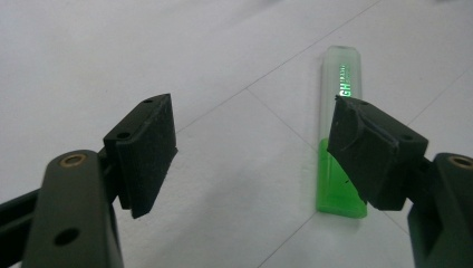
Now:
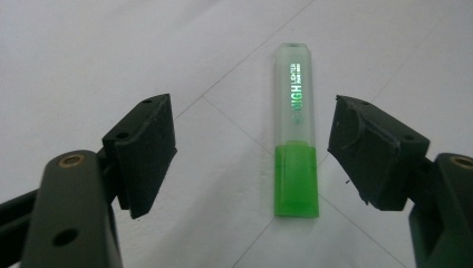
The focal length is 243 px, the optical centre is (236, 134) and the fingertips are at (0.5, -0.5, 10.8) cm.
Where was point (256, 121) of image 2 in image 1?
[299, 116]
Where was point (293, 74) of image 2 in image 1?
[342, 73]
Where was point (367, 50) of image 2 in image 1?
[419, 61]
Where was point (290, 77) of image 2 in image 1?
[339, 76]
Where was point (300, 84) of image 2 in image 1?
[349, 83]
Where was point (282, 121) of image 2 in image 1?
[328, 117]
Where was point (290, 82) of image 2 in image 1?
[339, 80]
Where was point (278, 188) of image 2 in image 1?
[322, 181]
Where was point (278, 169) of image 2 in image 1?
[322, 163]
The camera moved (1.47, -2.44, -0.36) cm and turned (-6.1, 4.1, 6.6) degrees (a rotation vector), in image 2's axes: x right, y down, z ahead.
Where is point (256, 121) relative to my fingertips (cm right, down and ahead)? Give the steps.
Same point in image 1: (299, 116)
Lens distortion: small
Corrected for the turn = (299, 116) rotated by (6.1, -4.1, -6.6) degrees = (278, 84)
Disparity in y = 84 − 121 = -37 px
Pixels from centre = 84 − 134 = -50 px
Depth = (focal length × move down − pixels from centre × move ahead) ÷ disparity = (243 × (-2.44) − (-50) × (-0.36)) ÷ (-37) = (-592.92 − 18) ÷ (-37) = -610.92 ÷ (-37) = 16.5 cm
Right of the camera = (x − centre x) × depth ÷ focal length = (256 − 236) × 16.5 ÷ 243 = 1.4 cm
Down from the camera = (y − centre y) × depth ÷ focal length = (121 − 134) × 16.5 ÷ 243 = -0.9 cm
Offset = (right, down, depth) − fingertips = (1.4, -0.9, 16.5) − (0.5, -0.5, 10.8) = (0.9, -0.4, 5.7) cm
Between the fingers? no
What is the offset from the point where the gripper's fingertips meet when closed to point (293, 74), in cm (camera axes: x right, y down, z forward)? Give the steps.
Same point in image 1: (342, 73)
Lens distortion: small
Corrected for the turn = (342, 73) rotated by (6.1, -4.1, -6.6) degrees = (316, 36)
Disparity in y = 36 − 74 = -38 px
Pixels from centre = 36 − 134 = -98 px
Depth = (focal length × move down − pixels from centre × move ahead) ÷ disparity = (243 × (-2.44) − (-98) × (-0.36)) ÷ (-38) = (-592.92 − 35.28) ÷ (-38) = -628.2 ÷ (-38) = 16.5 cm
Right of the camera = (x − centre x) × depth ÷ focal length = (293 − 236) × 16.5 ÷ 243 = 3.9 cm
Down from the camera = (y − centre y) × depth ÷ focal length = (74 − 134) × 16.5 ÷ 243 = -4.1 cm
Offset = (right, down, depth) − fingertips = (3.9, -4.1, 16.5) − (0.5, -0.5, 10.8) = (3.4, -3.6, 5.7) cm
Between the fingers? no
